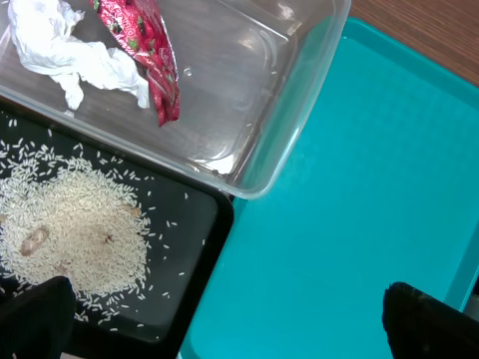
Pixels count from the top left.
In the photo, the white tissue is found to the left of the gripper.
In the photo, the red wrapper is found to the left of the gripper.
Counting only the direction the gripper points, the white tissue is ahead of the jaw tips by 0.222 m.
